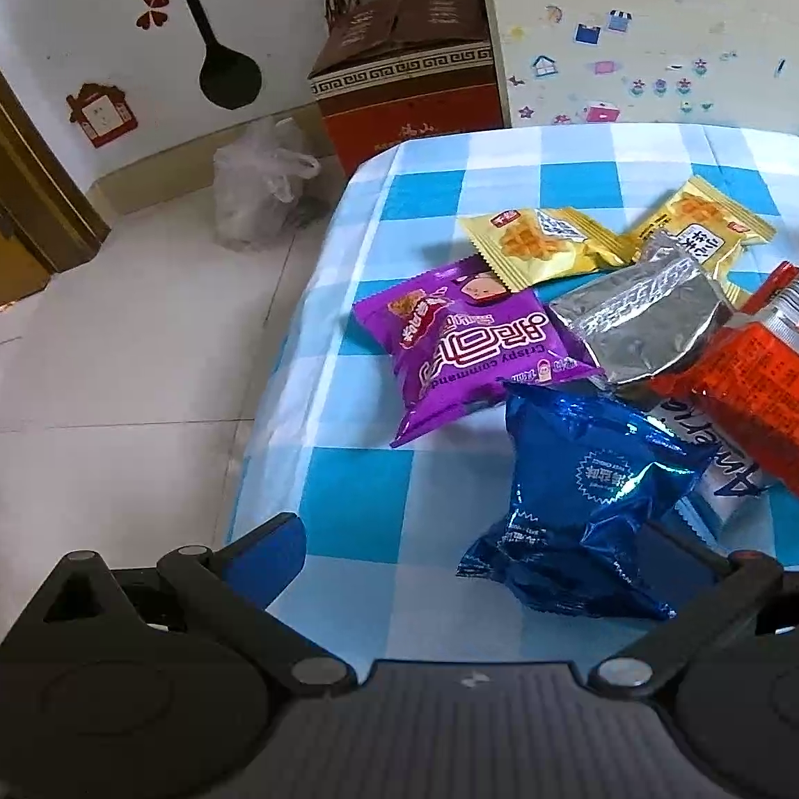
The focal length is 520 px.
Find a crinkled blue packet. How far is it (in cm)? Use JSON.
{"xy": [594, 501], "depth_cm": 16.9}
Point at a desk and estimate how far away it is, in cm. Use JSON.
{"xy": [559, 153], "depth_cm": 34.5}
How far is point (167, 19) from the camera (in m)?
0.60
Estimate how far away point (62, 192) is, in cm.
77.9
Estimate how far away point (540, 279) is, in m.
0.25
